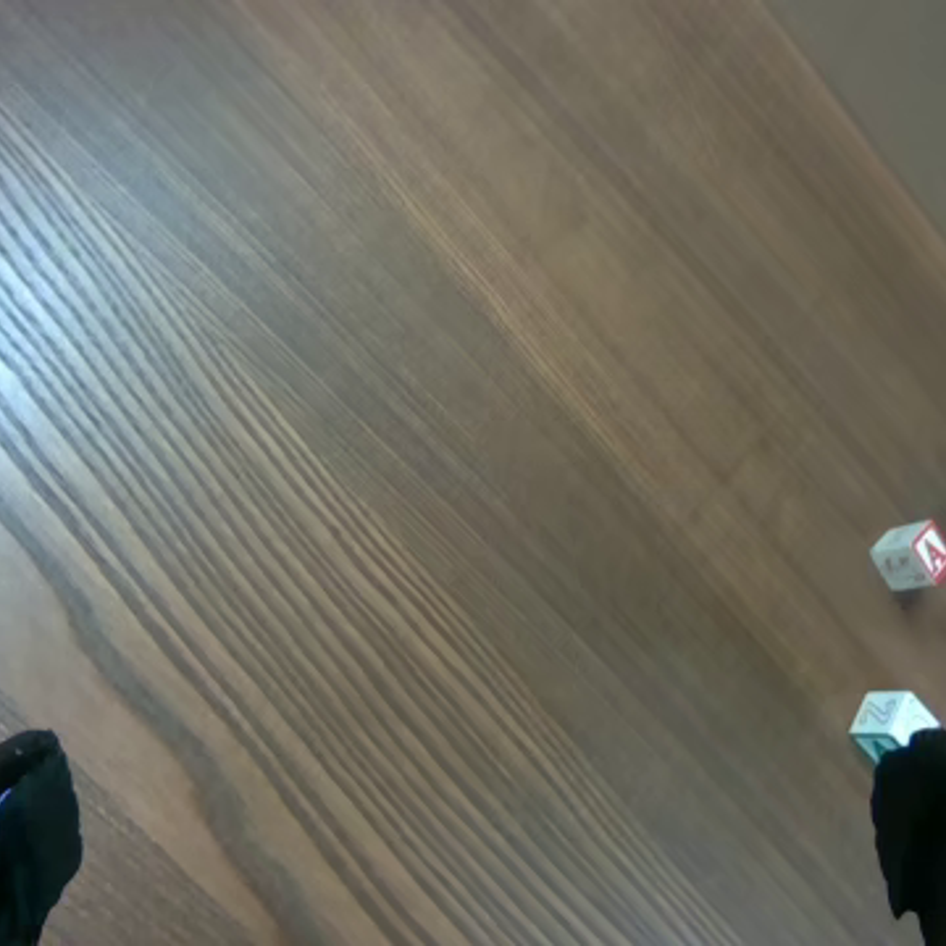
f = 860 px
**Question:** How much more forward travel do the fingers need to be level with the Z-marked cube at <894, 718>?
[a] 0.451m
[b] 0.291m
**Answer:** [b]

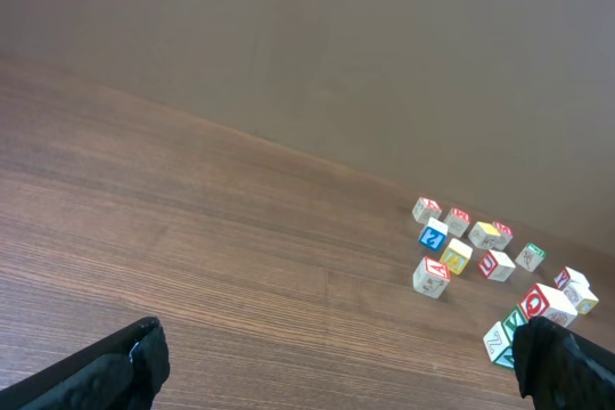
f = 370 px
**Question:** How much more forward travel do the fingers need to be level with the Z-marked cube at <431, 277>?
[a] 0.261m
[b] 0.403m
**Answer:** [a]

